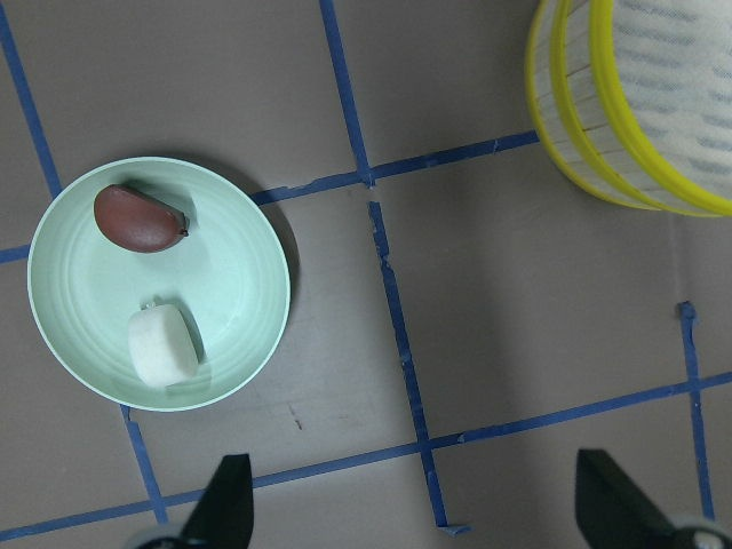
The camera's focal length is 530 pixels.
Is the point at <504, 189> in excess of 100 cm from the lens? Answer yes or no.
no
